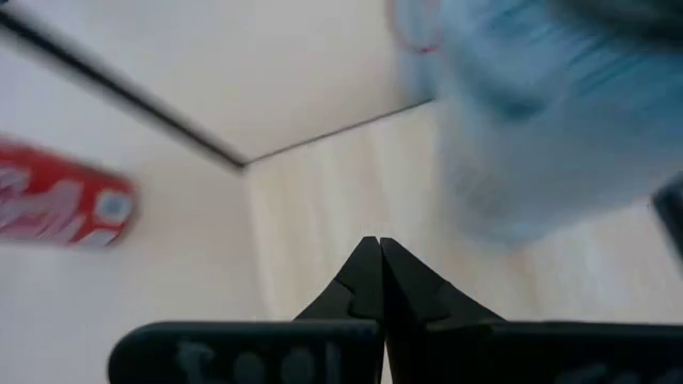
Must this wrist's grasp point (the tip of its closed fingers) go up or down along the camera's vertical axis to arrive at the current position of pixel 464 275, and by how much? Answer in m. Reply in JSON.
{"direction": "down", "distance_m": 0.022}

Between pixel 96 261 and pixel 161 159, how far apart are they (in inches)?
3.91

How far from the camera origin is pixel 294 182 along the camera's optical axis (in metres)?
0.205

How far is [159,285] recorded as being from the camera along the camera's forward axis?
26.3cm

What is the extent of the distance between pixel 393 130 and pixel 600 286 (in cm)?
12.5

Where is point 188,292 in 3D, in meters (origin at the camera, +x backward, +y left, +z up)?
(-0.256, 0.117, -0.074)

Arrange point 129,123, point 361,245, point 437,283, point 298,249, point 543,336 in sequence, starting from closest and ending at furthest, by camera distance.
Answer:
1. point 543,336
2. point 437,283
3. point 361,245
4. point 298,249
5. point 129,123

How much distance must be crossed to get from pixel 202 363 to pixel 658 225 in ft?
0.643

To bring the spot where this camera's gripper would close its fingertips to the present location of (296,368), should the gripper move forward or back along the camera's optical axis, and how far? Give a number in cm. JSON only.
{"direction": "back", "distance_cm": 7.5}

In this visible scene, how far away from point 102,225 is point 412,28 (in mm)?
276

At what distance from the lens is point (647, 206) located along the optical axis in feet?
0.514

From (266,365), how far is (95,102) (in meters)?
0.386

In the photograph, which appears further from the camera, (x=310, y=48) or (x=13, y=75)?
(x=13, y=75)

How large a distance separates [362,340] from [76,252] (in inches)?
13.61

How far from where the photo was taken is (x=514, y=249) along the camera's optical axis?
166 mm

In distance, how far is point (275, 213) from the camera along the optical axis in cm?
20.2

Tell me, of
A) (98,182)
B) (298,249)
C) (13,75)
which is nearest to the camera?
(298,249)

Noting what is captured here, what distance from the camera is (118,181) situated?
269 mm

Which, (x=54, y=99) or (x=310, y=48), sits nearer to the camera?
(x=310, y=48)

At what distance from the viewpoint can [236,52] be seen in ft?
0.979

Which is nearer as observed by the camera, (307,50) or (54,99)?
(307,50)

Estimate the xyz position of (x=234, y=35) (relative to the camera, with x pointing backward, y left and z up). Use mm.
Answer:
(-304, 98, 140)

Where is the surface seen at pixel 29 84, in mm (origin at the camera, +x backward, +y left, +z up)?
(-356, 329, 114)

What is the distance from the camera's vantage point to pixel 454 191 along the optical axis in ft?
0.589

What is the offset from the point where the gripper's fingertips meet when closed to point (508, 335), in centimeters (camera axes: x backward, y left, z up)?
(7.5, -0.6, 0.4)

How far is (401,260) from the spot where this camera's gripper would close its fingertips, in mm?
23

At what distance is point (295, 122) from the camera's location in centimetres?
26.7
